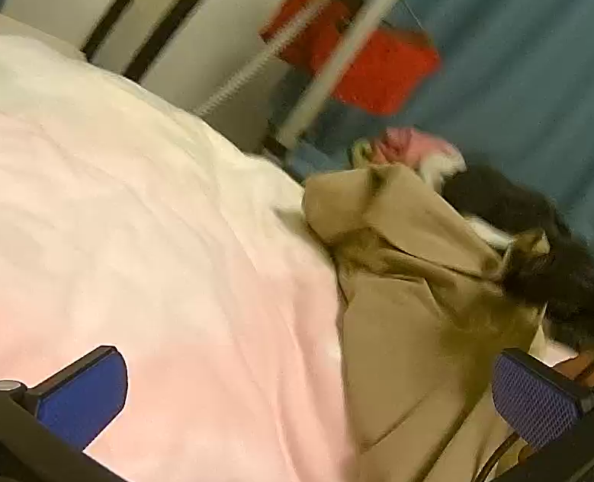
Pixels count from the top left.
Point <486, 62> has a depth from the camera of 145 centimetres.
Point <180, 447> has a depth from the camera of 25 centimetres.
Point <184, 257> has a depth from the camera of 37 centimetres.
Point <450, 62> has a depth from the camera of 146 centimetres.
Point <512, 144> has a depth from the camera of 153 centimetres.
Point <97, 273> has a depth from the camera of 31 centimetres.
